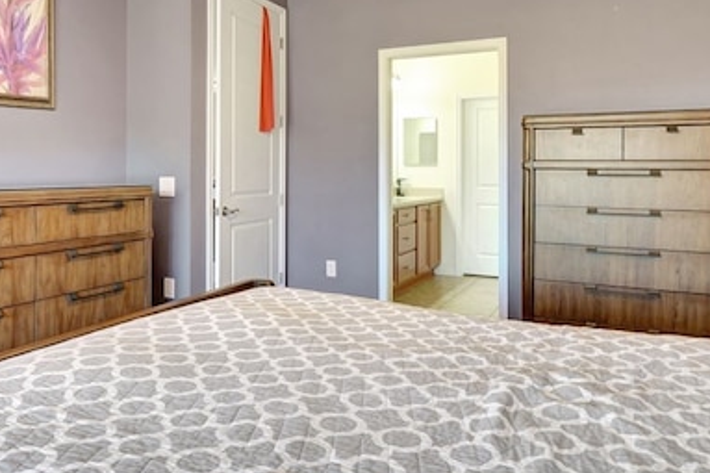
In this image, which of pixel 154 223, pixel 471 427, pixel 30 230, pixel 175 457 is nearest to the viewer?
pixel 175 457

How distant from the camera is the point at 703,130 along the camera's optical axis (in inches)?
110

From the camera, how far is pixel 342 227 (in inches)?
165

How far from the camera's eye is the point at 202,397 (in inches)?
42.2

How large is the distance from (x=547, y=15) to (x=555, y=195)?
4.00ft

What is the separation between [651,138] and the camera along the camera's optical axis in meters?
2.90

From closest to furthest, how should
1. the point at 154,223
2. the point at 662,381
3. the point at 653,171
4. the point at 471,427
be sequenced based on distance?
the point at 471,427 → the point at 662,381 → the point at 653,171 → the point at 154,223

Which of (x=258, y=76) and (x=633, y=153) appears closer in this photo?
(x=633, y=153)

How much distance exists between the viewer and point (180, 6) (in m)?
3.23

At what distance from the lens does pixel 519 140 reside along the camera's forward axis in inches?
143

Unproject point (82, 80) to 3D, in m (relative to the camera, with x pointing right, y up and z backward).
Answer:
(-1.60, 0.92, -3.17)

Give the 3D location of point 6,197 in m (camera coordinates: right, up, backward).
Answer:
(-1.44, 0.16, -2.26)

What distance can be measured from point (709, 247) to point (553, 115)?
1.02 metres

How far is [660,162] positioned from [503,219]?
105cm

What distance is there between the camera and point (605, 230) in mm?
3053

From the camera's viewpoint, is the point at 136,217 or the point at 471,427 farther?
the point at 136,217

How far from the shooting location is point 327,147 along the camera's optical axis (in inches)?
166

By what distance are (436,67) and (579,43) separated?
2.98 meters

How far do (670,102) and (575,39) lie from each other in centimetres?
64

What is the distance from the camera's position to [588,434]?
39.5 inches

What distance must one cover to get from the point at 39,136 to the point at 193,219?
97cm

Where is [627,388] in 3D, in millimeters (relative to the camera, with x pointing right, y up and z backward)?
(533, -293, -1208)
